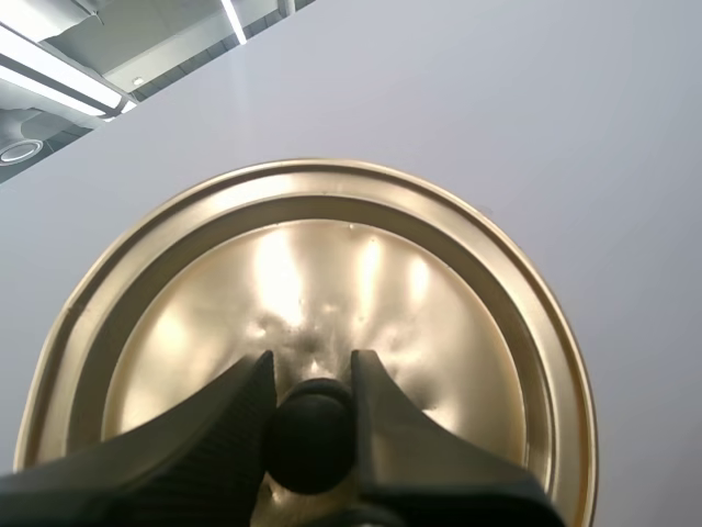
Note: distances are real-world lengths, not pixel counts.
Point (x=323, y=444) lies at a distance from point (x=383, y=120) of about 0.27 metres.
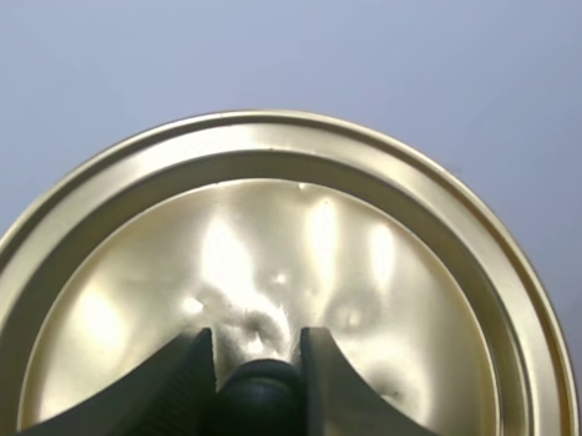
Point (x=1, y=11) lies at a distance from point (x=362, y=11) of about 0.21 metres.
